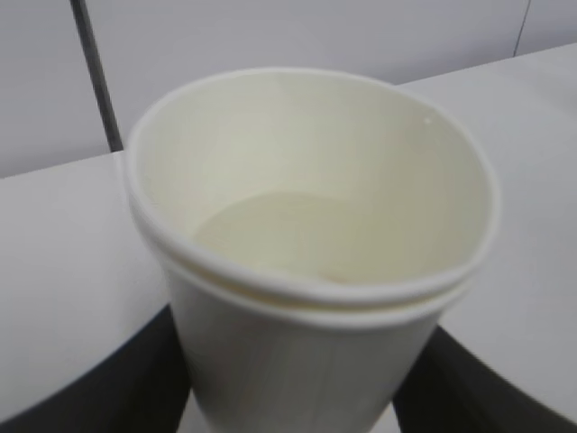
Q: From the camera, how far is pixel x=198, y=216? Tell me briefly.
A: Looking through the camera, pixel x=198, y=216 is about 12.0 centimetres away.
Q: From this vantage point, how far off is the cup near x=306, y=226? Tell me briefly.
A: The camera sees the cup near x=306, y=226 at a depth of 14.3 centimetres.
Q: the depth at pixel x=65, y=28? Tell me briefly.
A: Seen from the camera, pixel x=65, y=28 lies at a depth of 25.1 centimetres.
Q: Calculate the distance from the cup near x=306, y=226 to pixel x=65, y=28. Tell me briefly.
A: The distance of the cup near x=306, y=226 from pixel x=65, y=28 is about 20.0 centimetres.
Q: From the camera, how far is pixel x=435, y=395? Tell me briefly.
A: Relative to the camera, pixel x=435, y=395 sits at a depth of 8.8 centimetres.
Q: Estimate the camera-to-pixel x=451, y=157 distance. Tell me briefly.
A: Pixel x=451, y=157 has a depth from the camera of 10.0 centimetres.
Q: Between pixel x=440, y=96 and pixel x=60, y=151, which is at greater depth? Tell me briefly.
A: Ranking pixel x=440, y=96 and pixel x=60, y=151 by depth, the farther comes out as pixel x=440, y=96.
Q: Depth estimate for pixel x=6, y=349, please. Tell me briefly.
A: The z-distance from the camera to pixel x=6, y=349 is 17.1 centimetres.
